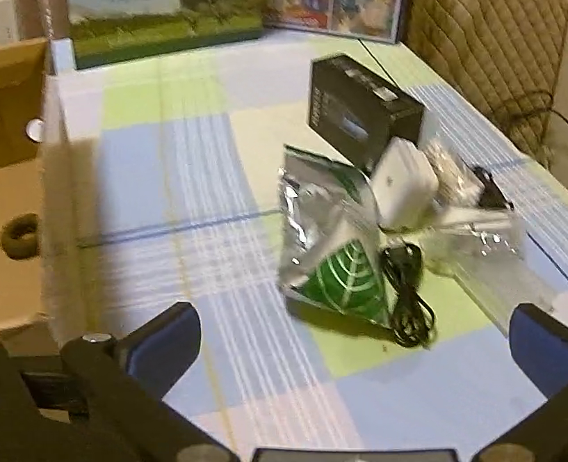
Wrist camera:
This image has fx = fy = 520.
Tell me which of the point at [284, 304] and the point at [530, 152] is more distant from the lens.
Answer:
the point at [530, 152]
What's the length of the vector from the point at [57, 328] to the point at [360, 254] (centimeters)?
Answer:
22.3 cm
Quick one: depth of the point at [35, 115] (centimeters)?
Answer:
47.0 cm
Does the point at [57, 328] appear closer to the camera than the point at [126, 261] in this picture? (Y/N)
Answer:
Y
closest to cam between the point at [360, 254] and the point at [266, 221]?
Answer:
the point at [360, 254]
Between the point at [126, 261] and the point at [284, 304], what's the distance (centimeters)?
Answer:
13.4 cm
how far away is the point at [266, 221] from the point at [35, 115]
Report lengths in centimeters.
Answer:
25.9 cm
